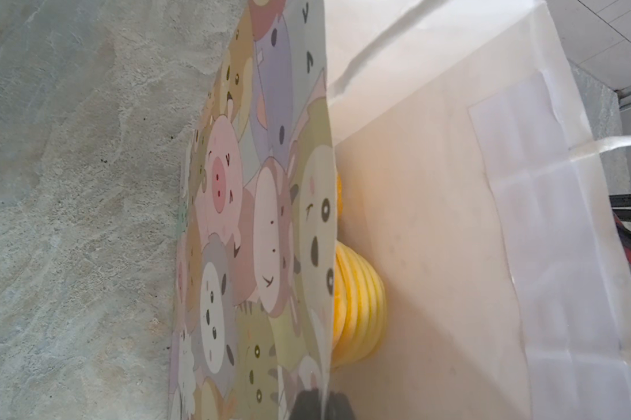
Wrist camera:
Input: find the forward offset of the paper bag at (504,408) from the fingertips along the approach axis
[a] 6 cm [b] 10 cm
Output: [a]
Input: If the end effector should aim straight at the paper bag at (504,408), what in-plane move is needed?
[a] left: 9 cm, down: 9 cm [b] left: 9 cm, up: 9 cm [c] right: 9 cm, down: 9 cm [d] right: 9 cm, up: 9 cm
Output: [c]
